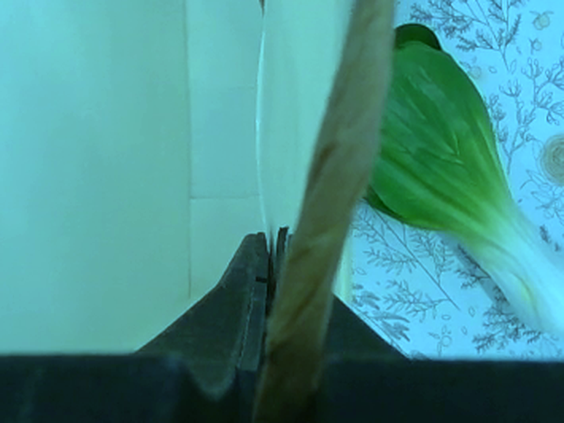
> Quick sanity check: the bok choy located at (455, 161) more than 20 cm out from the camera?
Yes.
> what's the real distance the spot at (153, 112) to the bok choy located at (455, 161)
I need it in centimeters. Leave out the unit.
19.3
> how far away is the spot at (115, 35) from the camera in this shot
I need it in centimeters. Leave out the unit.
30.2
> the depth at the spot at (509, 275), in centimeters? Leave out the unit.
43.0
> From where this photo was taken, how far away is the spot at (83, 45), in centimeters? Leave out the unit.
28.0
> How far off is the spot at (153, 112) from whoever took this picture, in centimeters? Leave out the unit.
33.4
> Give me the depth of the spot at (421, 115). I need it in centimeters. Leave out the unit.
38.9
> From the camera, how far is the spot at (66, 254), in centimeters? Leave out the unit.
27.2
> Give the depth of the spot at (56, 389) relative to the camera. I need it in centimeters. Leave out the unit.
3.3
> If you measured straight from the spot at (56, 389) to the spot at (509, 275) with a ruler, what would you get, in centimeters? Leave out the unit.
43.2
